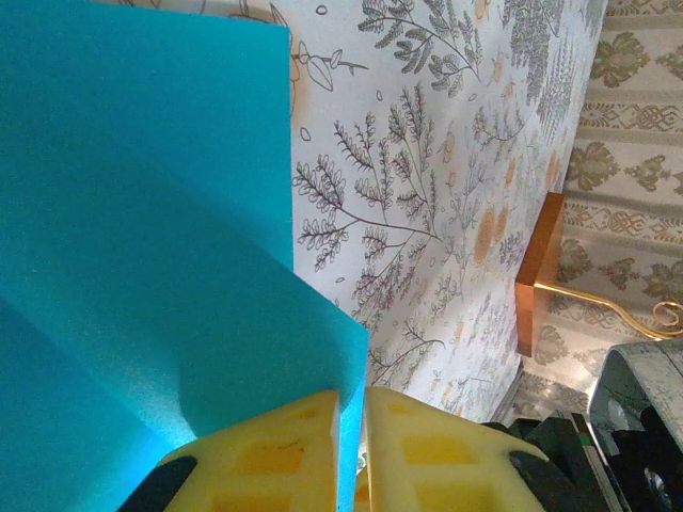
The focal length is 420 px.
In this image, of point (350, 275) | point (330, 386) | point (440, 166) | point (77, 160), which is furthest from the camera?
point (440, 166)

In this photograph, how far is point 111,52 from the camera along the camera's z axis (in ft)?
0.198

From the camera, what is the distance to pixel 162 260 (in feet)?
0.227

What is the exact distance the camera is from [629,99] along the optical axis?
21.84 inches

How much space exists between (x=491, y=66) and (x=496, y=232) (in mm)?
129

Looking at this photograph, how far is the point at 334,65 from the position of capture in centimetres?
11.0

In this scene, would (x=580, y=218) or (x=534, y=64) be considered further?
(x=580, y=218)

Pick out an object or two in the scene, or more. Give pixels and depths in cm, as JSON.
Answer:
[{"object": "paper", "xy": [151, 213], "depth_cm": 6.6}]

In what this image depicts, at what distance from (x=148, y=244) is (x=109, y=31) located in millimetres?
32

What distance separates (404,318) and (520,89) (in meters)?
0.177

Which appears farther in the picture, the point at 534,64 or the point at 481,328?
the point at 481,328

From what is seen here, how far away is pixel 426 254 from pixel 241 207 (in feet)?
0.414

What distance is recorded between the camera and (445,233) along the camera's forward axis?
21.4cm

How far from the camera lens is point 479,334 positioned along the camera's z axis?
1.121 feet

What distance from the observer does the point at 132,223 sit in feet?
0.214

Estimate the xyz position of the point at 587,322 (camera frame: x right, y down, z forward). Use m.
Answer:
(0.364, 0.099, 0.619)

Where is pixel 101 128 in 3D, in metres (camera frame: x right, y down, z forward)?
(-0.035, -0.019, 0.060)

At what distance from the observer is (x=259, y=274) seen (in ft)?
0.254
